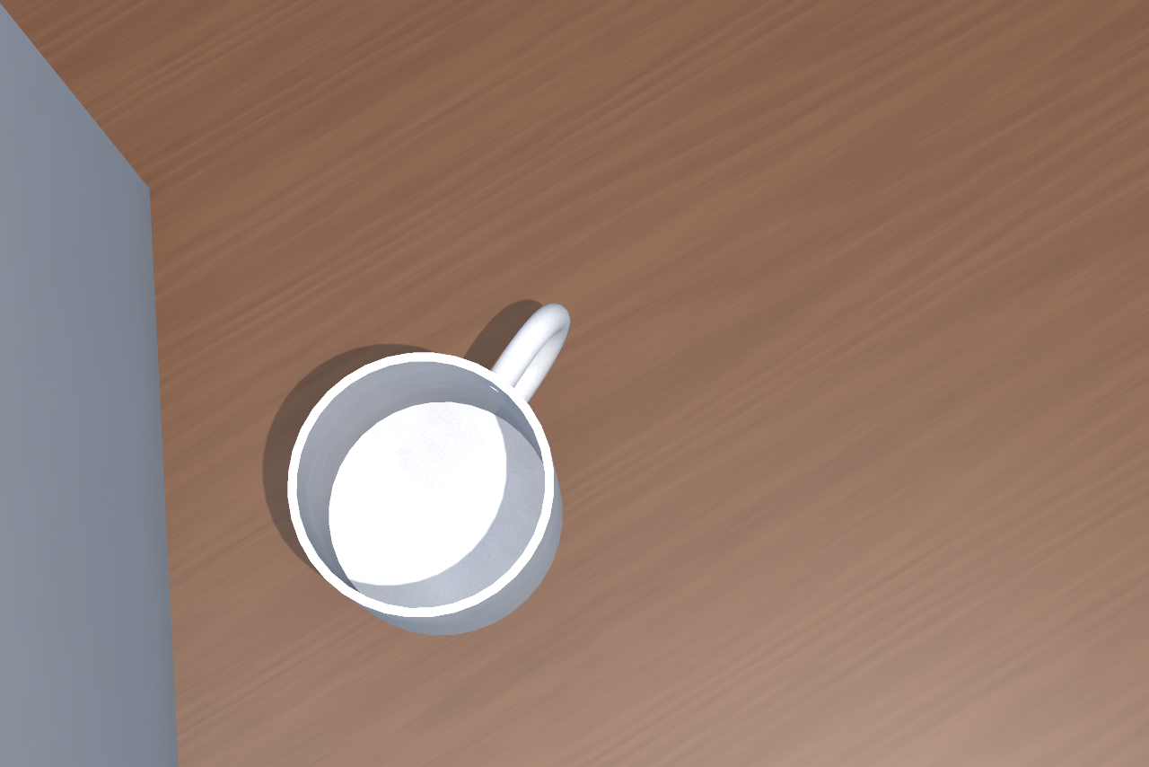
1. Please tell me the depth of the spot at (125,195) as seen from the camera. (in millimeters)
Approximately 775 mm
2. The mug near (434,484) — depth? (in millimeters)
Approximately 791 mm
3. Tell me the distance from the camera to the spot at (407,581). (in millimeters)
Approximately 785 mm
4. Next, the distance between the spot at (407,581) and the mug near (434,484). (in millimeters)
Approximately 36 mm
